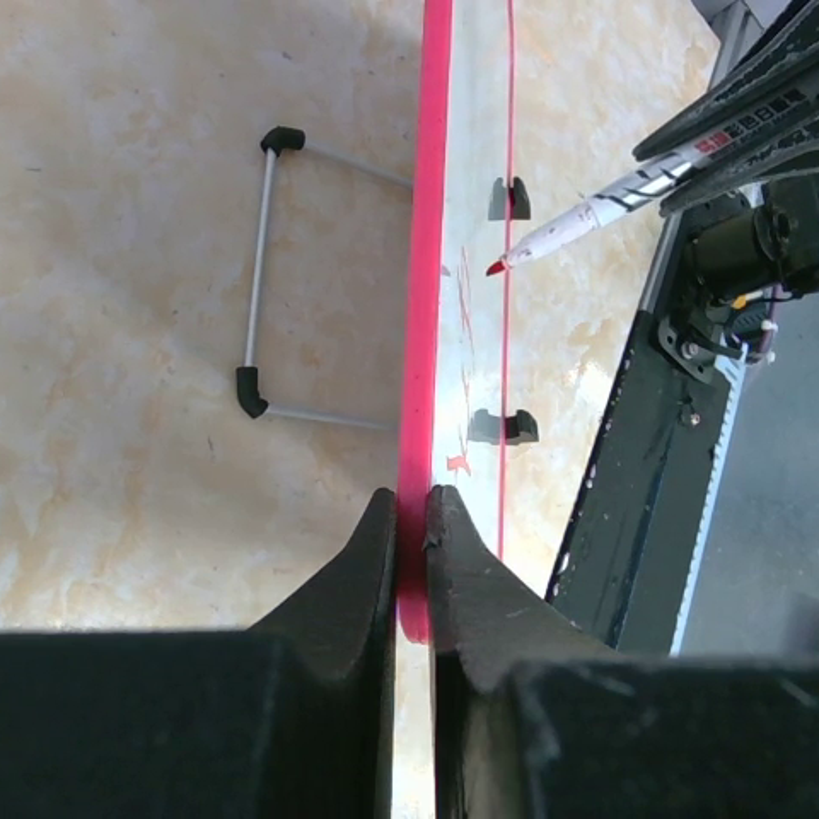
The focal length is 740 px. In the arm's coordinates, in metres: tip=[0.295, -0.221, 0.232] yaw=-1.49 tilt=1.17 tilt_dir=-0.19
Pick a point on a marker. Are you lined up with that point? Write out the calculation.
Marker: pixel (662, 171)
Spot straight below the gripper: (152, 543)
Error right in the picture ≈ 0.076 m
Error up in the picture ≈ 0.095 m
Picture right, in the arm's axes = (cos(yaw), sin(yaw)) = (cos(-1.49), sin(-1.49)) = (0.081, -0.997)
Picture up, in the arm's axes = (-sin(yaw), cos(yaw)) = (0.997, 0.081)
Move = error right * picture right + error up * picture up = 0.076 * (0.081, -0.997) + 0.095 * (0.997, 0.081) = (0.101, -0.068) m
Target = tip + move = (0.295, -0.221) + (0.101, -0.068) = (0.396, -0.289) m
Distance to move = sqrt(0.101^2 + (-0.068)^2) = 0.122 m
Lined up (within 0.02 m)? 0.122 >= 0.02, so no
